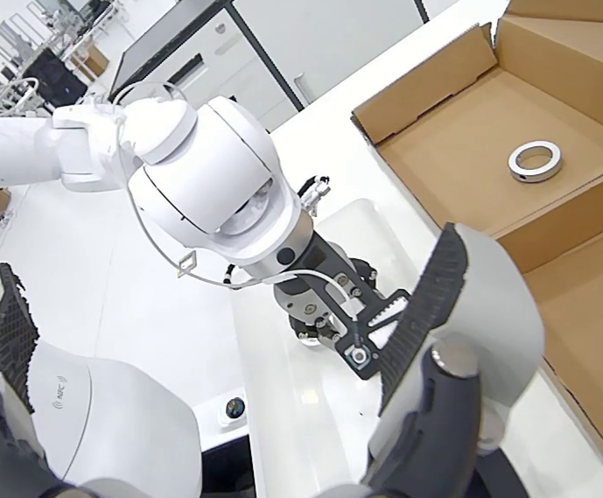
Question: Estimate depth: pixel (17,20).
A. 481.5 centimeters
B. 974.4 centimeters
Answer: A. 481.5 centimeters

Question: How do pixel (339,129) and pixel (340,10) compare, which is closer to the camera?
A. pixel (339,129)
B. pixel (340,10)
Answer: A. pixel (339,129)

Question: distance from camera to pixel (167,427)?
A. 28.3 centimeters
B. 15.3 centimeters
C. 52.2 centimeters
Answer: C. 52.2 centimeters

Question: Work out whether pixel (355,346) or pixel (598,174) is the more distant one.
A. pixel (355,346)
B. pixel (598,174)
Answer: B. pixel (598,174)

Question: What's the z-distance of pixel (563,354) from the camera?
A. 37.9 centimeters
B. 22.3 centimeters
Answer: A. 37.9 centimeters

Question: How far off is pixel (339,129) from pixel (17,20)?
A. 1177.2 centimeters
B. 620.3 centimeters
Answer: B. 620.3 centimeters

